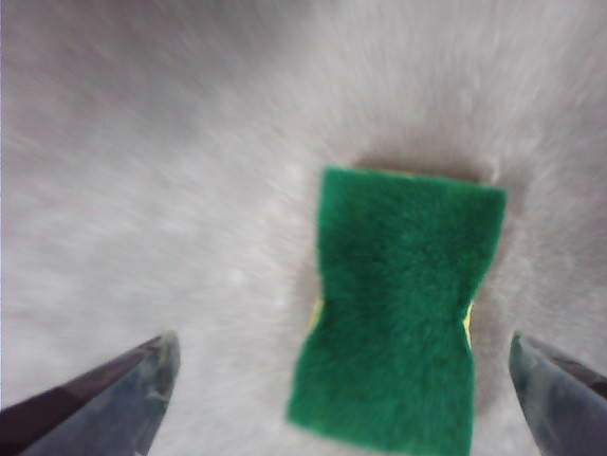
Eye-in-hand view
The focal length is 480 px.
(1) In order to align with the sponge, should the arm translate left or right?
Solution: Right
(2) what's the forward distance to the sponge from the fingertips along the gripper's axis
(Unit: meters)
Solution: 0.037m
